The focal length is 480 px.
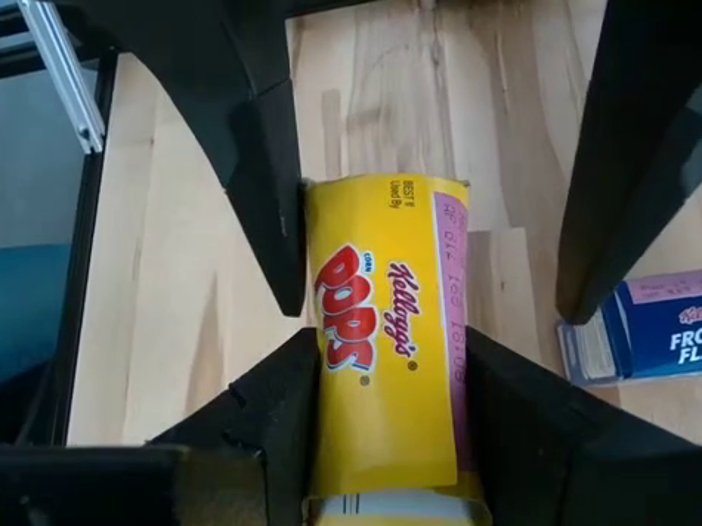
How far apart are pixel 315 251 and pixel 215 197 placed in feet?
1.078

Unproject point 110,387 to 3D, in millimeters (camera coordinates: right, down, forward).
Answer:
(-193, 100, 380)

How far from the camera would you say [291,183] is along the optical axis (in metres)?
0.104

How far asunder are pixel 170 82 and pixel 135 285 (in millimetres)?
356

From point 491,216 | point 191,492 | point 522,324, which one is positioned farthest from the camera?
point 491,216

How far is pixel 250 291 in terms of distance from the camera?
37.4 cm

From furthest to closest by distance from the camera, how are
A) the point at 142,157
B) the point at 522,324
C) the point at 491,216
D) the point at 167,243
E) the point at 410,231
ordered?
the point at 142,157 → the point at 167,243 → the point at 491,216 → the point at 522,324 → the point at 410,231

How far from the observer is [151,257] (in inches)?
15.87

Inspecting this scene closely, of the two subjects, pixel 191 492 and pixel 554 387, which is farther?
pixel 554 387

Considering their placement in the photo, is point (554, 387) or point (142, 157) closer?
point (554, 387)

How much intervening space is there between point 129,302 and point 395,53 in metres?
0.303

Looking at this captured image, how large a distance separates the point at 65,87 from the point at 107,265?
0.545ft

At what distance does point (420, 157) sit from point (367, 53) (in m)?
0.110

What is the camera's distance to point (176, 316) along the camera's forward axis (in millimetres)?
383

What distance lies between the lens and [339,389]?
0.268 feet

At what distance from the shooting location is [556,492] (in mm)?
62

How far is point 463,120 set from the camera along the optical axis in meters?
0.370

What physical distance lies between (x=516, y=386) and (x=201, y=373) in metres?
0.329

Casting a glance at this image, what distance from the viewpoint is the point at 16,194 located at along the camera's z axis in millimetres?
1540

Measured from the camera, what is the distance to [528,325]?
12.63 inches

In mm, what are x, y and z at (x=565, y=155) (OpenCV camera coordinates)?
(154, -77, 345)

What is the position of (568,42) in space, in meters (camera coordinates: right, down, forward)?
(0.166, -0.169, 0.367)

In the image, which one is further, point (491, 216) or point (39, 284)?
point (39, 284)
